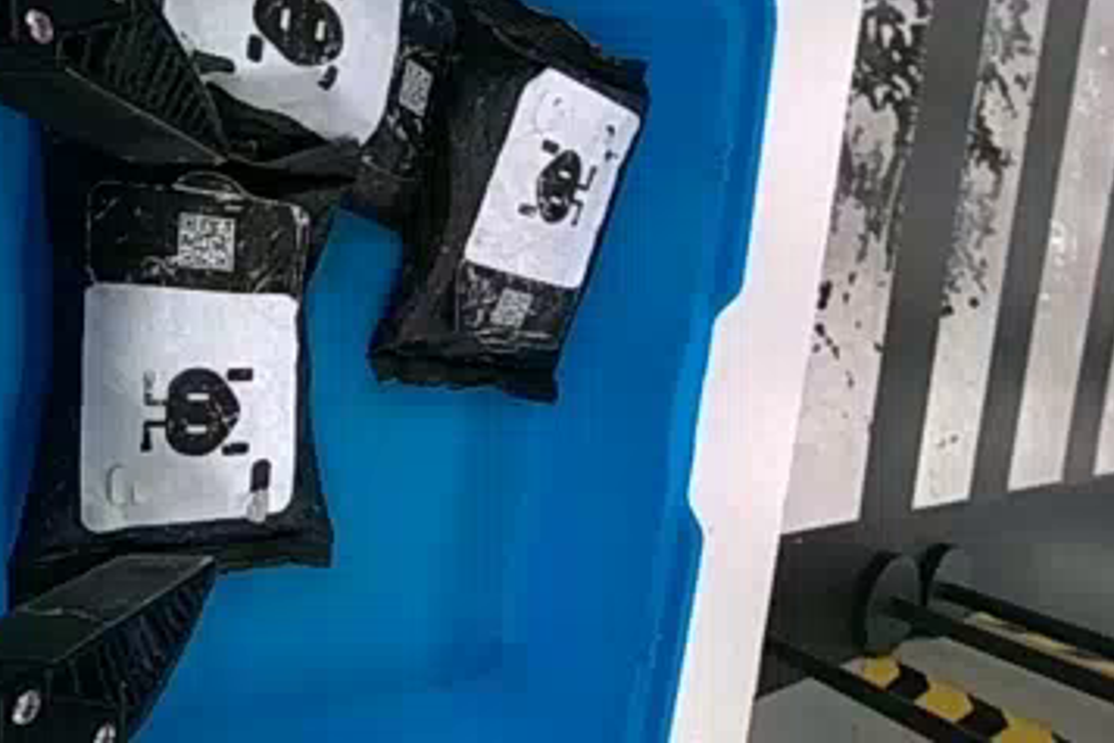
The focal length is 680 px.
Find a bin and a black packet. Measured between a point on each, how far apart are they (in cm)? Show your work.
Bin: at (491, 622), depth ≈ 29.6 cm
Black packet: at (544, 101), depth ≈ 22.8 cm
Difference across the image ≈ 20.3 cm
Depth difference = 29.6 − 22.8 = 6.8 cm
Straight-line distance = √(difference across the image² + depth difference²) = √(20.3² + 6.8²) = 21.4 cm
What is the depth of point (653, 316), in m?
0.259
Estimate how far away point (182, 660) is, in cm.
23.4
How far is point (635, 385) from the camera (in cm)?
26.1
